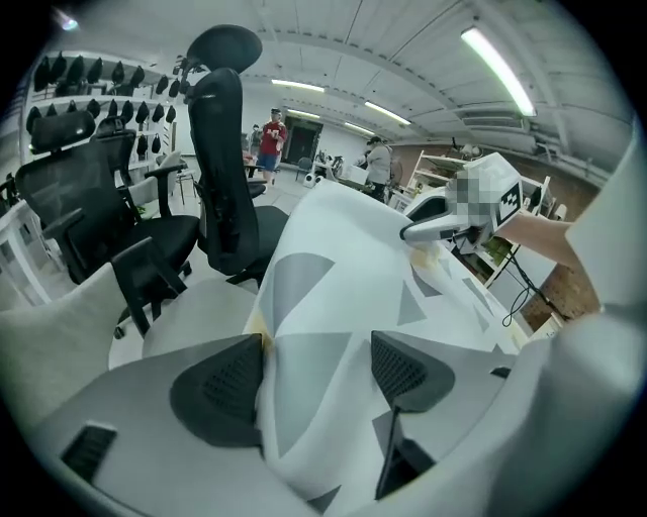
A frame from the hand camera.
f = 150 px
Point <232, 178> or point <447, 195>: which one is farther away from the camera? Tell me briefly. Farther: point <232, 178>
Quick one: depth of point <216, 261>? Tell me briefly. 22.5 inches or so.
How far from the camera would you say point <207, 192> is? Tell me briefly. About 16.8 inches.
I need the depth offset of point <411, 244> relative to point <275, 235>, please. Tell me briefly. -20.4 inches.
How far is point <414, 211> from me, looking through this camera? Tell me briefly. It's about 8.9 inches away.
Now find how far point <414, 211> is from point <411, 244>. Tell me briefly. It's about 2.2 inches.
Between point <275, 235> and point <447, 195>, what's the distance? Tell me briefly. Roughly 27.7 inches.
